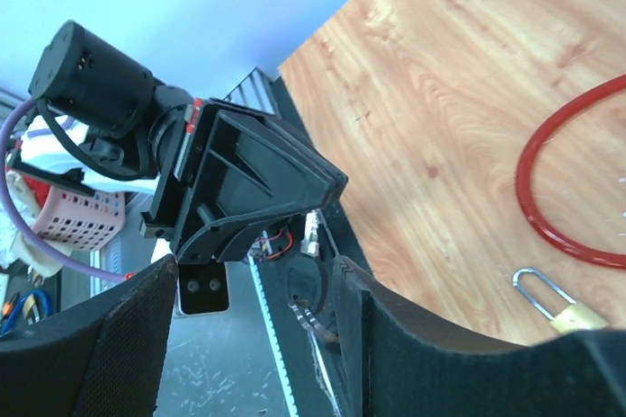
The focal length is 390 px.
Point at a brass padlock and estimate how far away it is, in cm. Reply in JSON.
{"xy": [578, 318], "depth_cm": 30.7}
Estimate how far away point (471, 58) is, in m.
0.448
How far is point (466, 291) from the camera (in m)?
0.379
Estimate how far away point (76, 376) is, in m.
0.072
